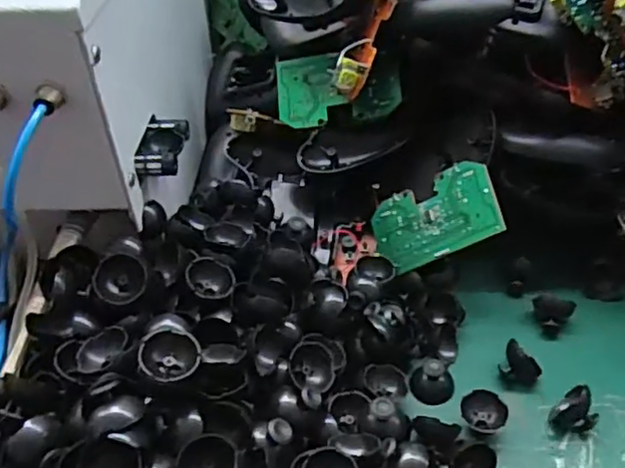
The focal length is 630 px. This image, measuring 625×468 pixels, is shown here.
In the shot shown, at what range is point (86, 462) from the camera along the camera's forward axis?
0.281 m

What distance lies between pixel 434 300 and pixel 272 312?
0.364ft

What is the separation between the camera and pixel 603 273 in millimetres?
434

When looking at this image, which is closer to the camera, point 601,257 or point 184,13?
point 601,257

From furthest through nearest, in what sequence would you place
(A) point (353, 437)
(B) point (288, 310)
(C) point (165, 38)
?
(C) point (165, 38), (B) point (288, 310), (A) point (353, 437)

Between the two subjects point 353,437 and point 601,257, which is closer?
point 353,437

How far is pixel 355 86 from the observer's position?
0.420 meters

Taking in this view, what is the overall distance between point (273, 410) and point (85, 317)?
0.115 metres

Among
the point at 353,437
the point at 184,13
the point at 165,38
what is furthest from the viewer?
the point at 184,13

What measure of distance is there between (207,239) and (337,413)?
127 mm

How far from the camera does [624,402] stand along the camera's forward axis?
0.369m

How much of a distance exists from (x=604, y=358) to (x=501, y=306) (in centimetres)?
7.3

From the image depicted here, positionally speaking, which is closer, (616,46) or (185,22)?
(616,46)

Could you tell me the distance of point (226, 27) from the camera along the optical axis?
60.7 centimetres

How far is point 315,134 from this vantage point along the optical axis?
46.9 cm

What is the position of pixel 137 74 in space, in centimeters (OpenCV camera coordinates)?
(-10.7, -9.8, 39.2)

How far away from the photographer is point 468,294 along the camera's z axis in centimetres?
44.8

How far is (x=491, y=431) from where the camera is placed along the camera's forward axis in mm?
349

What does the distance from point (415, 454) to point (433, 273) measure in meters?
0.134

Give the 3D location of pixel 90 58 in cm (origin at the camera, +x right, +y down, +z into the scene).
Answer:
(-11.1, -8.8, 32.3)

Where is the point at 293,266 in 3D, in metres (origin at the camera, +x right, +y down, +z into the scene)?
(-0.011, 0.019, 0.375)

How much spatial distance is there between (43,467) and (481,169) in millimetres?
297

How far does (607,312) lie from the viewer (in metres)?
0.424
